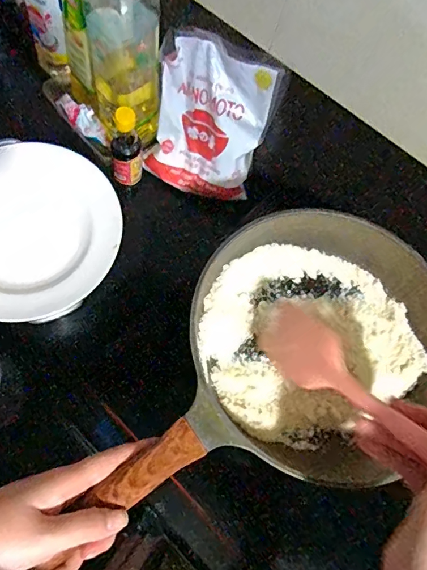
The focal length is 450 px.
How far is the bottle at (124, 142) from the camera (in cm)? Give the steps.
Edge pixels: (123, 106), (129, 187)
Physical span ≈ 10.7 cm
Apparent span = √((129 − 123)² + (187 − 106)²) = 81 px
Depth = focal length × physical span ÷ apparent span = 450 × 10.7 ÷ 81 = 59.4 cm
